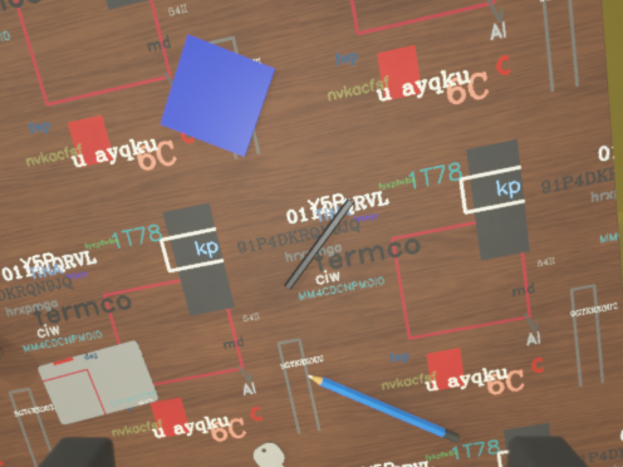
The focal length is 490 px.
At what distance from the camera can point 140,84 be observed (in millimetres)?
350

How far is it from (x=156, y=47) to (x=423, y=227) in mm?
230

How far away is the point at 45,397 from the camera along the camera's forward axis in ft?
1.286

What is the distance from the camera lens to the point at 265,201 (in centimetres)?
36.4

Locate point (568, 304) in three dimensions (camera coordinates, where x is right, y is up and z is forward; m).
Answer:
(0.194, -0.054, 0.377)

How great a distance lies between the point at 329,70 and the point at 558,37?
0.156 metres

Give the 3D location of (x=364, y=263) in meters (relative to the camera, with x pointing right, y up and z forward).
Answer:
(0.040, -0.022, 0.372)

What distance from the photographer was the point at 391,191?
1.189ft

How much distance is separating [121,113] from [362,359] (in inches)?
10.16

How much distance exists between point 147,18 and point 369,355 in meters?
0.294

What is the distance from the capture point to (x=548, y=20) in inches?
13.49

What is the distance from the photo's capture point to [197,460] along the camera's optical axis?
15.79 inches

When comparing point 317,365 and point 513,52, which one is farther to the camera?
point 317,365

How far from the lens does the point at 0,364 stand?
0.387 metres

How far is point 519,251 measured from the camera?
37.0 cm
